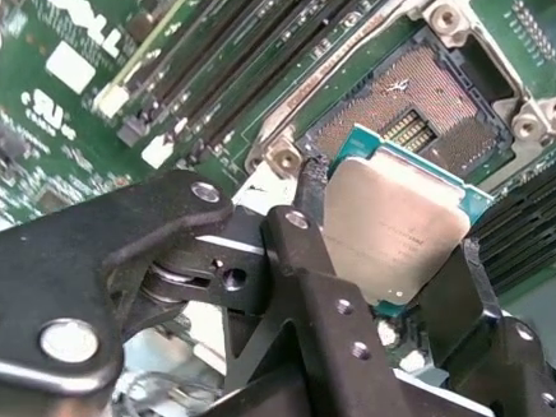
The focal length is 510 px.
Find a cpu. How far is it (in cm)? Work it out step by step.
Location: (404, 214)
Edge pixels: (325, 189), (447, 258)
Size in pixels = √((447 - 325)² + (258 - 189)²) = 140 px
Physical size ≈ 4.3 cm
Distance from the camera = focal length × physical size / size in pixels = 510 × 4.3 / 140 = 15.7 cm
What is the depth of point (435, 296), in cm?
15.1
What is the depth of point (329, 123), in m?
0.175
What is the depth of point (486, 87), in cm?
16.9
